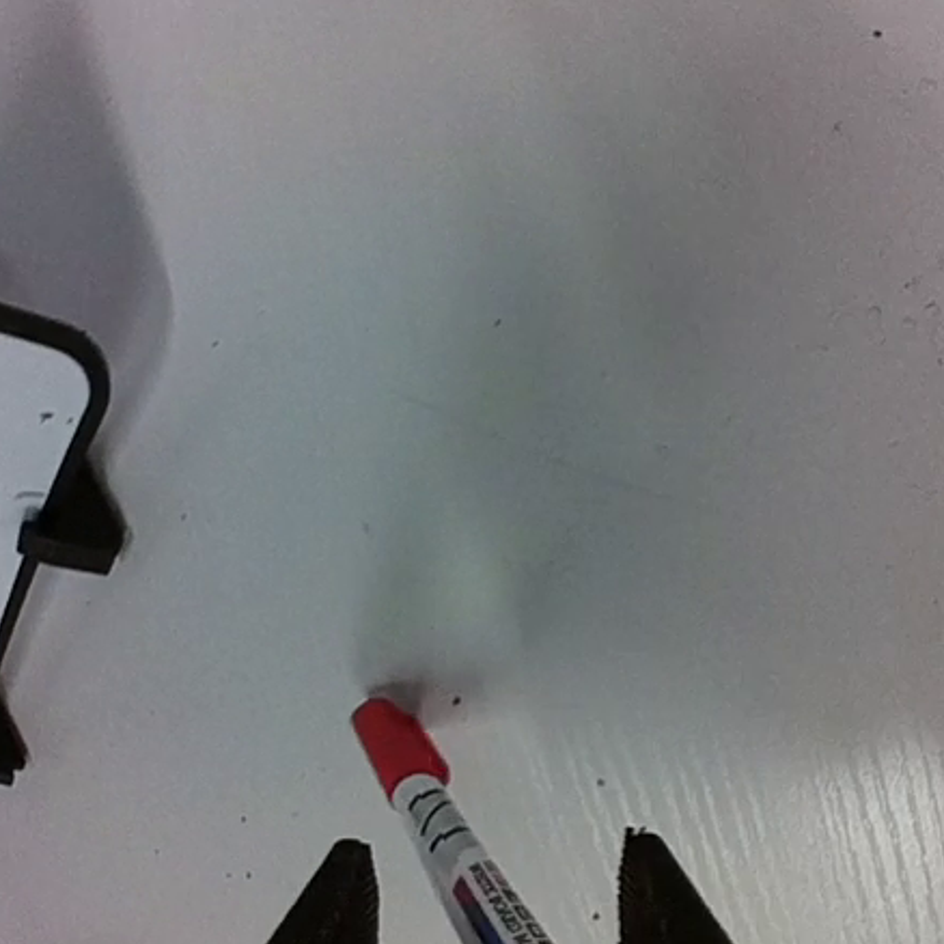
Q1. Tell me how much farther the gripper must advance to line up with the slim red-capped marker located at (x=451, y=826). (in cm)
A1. 2.1 centimetres

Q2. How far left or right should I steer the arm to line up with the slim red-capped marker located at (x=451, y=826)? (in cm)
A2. left 1.1 centimetres

